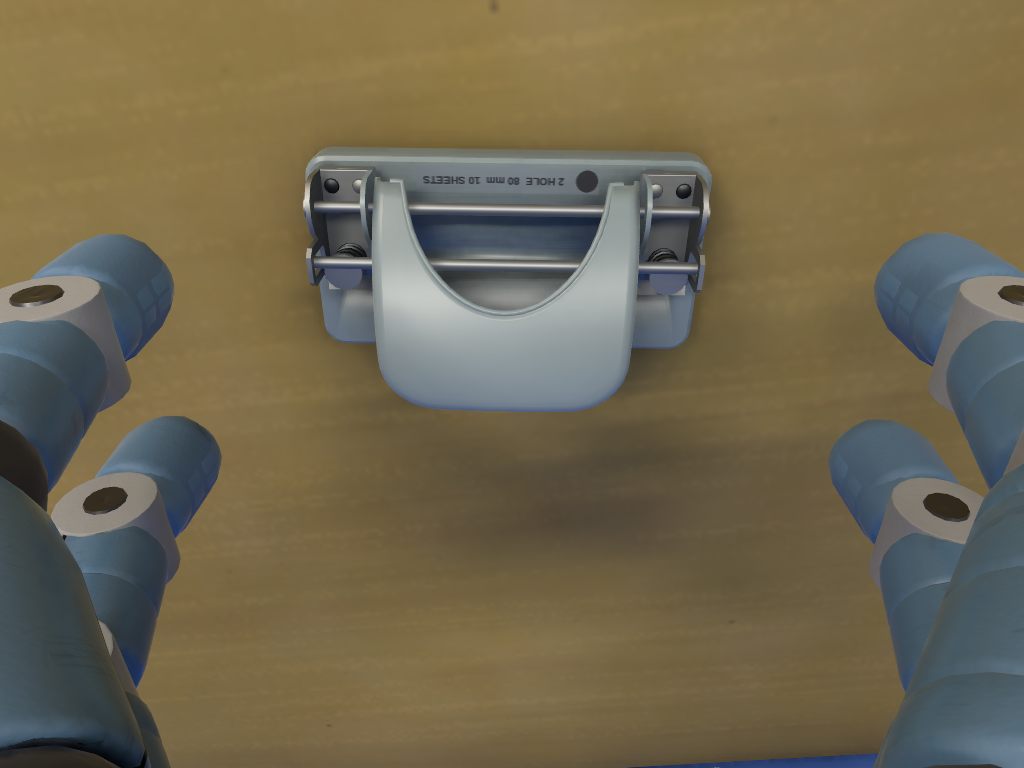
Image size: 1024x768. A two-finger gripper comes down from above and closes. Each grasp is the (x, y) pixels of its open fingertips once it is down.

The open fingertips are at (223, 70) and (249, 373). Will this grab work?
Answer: No

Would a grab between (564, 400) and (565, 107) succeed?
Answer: Yes

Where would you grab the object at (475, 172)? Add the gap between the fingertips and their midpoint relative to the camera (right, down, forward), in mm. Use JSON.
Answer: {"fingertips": [[348, 312], [655, 349]], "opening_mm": 84, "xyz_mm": [-2, -14, 200]}

